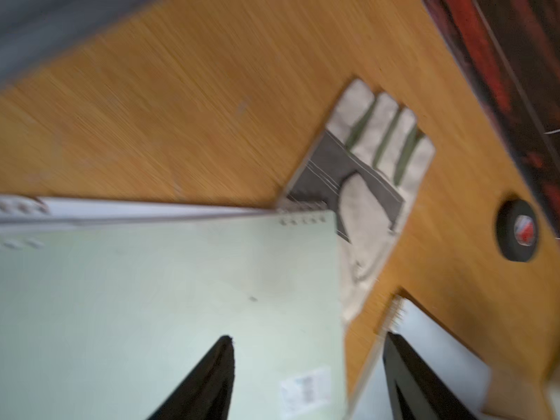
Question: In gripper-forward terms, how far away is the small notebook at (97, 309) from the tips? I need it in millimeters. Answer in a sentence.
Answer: The forward offset of the small notebook at (97, 309) from the gripper's fingertips along the tool axis is 53 mm.

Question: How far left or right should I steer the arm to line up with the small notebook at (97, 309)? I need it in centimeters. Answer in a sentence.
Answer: Centering the tool tip on the small notebook at (97, 309) calls for a sideways translation of 14.2 cm left.

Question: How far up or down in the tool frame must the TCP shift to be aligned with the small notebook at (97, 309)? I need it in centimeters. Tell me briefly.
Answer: Move 4.1 cm down.

